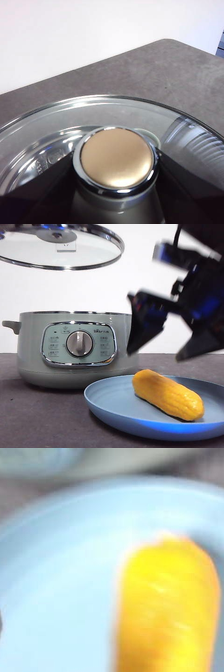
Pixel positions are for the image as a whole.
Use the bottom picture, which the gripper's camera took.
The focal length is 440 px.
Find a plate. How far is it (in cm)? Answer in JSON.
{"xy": [41, 586], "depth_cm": 21.1}
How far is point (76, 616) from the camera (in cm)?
20.4
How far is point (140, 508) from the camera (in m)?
0.205
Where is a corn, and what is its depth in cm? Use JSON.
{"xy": [166, 634], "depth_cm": 16.9}
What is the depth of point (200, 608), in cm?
17.0
